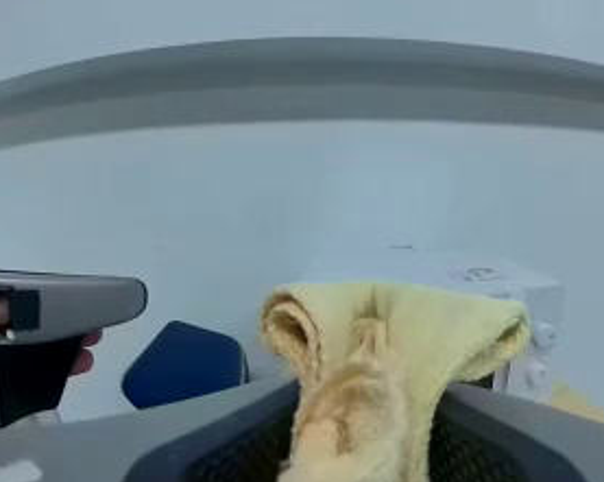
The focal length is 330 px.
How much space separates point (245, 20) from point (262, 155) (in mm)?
336

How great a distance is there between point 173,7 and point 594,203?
4.375 feet

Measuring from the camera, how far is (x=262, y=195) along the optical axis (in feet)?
2.873

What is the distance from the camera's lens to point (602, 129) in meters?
0.765

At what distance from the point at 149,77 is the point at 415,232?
863mm

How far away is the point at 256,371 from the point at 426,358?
0.952 metres

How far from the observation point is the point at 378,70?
0.803m

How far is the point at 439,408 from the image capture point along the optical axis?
0.078 metres

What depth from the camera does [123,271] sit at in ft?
3.079

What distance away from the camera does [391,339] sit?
0.288 feet

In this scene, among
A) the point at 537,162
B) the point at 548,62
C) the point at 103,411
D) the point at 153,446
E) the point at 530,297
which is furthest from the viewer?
the point at 103,411

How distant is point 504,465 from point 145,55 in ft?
3.073

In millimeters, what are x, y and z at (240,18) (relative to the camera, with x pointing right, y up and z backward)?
(-154, 497, -660)

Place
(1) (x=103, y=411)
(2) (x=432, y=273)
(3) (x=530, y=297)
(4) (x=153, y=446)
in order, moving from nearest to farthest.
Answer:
(4) (x=153, y=446) < (3) (x=530, y=297) < (2) (x=432, y=273) < (1) (x=103, y=411)

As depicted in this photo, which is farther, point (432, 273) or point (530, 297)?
point (432, 273)

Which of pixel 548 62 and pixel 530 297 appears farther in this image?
pixel 548 62

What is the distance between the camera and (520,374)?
439mm

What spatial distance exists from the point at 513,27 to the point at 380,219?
0.615m

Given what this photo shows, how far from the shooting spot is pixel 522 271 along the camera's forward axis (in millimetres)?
522

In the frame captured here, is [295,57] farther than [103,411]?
No

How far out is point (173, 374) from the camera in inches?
33.28

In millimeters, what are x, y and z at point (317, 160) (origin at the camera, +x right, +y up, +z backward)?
(37, 213, -852)

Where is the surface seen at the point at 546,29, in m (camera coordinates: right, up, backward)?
(0.611, 0.551, -0.604)
